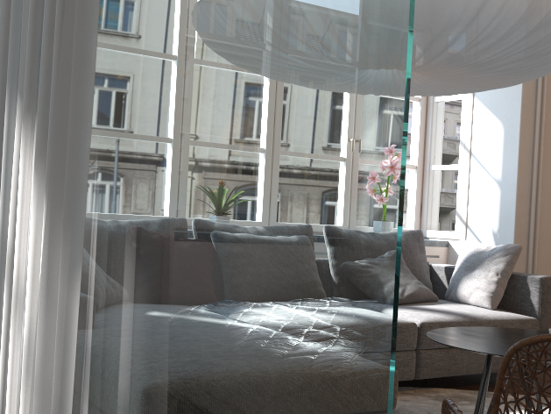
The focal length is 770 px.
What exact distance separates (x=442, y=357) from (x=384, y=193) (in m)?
3.30

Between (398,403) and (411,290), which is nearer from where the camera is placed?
(398,403)

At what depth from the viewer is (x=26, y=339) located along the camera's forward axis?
6.96 ft

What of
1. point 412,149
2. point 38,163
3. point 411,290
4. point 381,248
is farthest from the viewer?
point 412,149

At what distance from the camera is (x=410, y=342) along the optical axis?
404cm

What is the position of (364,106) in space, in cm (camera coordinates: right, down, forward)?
(13, -14, 110)

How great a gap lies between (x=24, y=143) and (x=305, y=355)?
1398 millimetres

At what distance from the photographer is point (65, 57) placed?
1.91 meters

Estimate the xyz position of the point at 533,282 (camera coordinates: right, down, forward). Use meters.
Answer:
(1.55, 0.46, 4.63)

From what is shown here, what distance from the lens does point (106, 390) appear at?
1939mm

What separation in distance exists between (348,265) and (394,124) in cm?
21

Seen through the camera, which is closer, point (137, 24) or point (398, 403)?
point (137, 24)

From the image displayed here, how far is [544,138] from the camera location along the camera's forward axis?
5357mm

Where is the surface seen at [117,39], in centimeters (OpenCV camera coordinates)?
(-40, -43, 200)

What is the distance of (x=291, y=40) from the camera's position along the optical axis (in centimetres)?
128

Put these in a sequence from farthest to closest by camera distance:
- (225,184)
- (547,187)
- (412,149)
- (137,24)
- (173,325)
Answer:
1. (412,149)
2. (547,187)
3. (137,24)
4. (173,325)
5. (225,184)

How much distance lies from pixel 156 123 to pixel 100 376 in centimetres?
69

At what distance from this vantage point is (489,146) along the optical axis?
5517 mm

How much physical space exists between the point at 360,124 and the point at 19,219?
1466 millimetres

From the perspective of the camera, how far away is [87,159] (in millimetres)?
1915

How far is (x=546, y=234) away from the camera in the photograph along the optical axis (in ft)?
17.8

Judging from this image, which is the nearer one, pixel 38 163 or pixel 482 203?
pixel 38 163

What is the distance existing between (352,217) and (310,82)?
247mm
